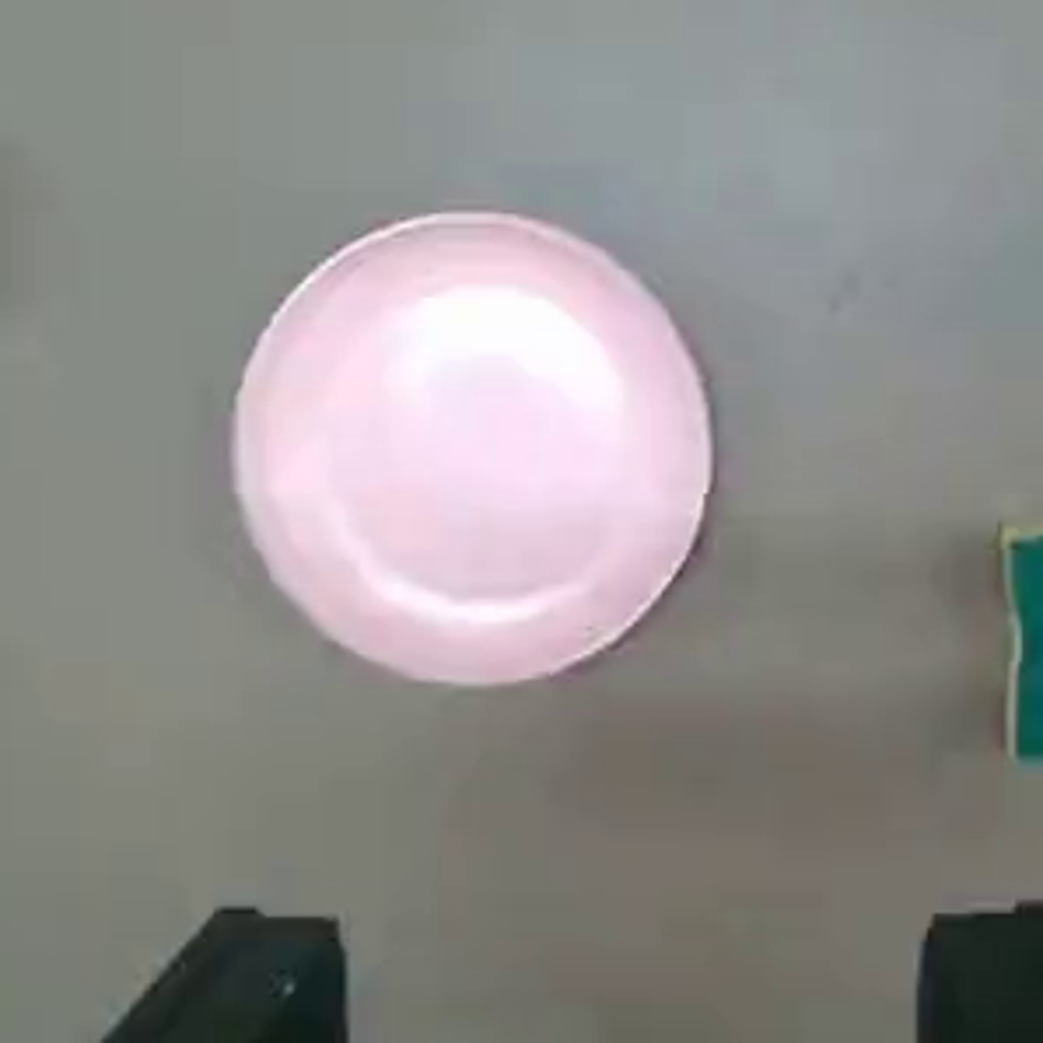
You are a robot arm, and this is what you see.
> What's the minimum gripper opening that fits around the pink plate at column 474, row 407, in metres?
Roughly 0.201 metres.
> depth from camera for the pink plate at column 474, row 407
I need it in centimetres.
Roughly 58.6 centimetres.
